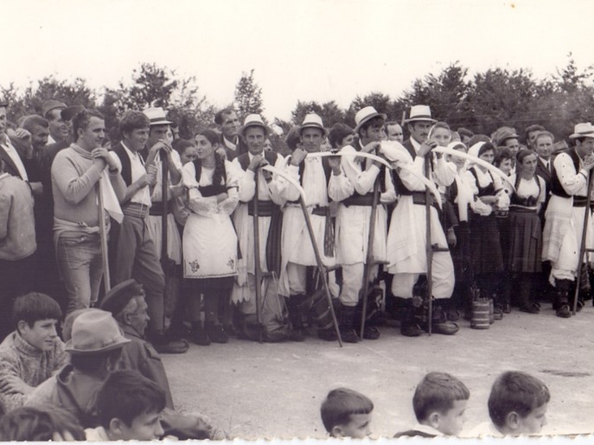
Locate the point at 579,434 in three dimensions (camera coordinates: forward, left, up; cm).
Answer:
(429, -157, -117)

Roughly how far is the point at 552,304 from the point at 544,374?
263 centimetres

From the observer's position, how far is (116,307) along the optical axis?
415 cm

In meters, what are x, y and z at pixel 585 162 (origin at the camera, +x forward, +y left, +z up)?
(7.23, -2.70, 0.57)

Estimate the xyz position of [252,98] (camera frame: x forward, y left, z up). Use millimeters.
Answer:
(5696, 325, 911)

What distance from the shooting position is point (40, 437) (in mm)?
3422

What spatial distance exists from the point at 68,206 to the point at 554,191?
186 inches

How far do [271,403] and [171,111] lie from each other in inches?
95.2

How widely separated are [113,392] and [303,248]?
115 inches

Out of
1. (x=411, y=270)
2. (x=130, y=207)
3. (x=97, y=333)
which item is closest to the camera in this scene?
(x=97, y=333)

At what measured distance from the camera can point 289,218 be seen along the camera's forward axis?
629cm

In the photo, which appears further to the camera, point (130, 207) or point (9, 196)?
point (130, 207)

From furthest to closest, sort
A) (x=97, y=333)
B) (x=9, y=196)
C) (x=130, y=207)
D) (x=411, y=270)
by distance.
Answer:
(x=411, y=270)
(x=130, y=207)
(x=9, y=196)
(x=97, y=333)

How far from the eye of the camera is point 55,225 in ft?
16.1

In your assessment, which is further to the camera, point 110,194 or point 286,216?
point 286,216

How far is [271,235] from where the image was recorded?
20.6 ft

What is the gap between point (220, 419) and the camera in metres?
4.35

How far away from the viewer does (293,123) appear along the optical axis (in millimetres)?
6410

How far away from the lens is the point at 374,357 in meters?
5.63

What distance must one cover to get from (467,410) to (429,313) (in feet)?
6.17

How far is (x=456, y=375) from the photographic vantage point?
5.19 metres

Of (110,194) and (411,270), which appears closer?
(110,194)

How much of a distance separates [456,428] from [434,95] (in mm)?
3288
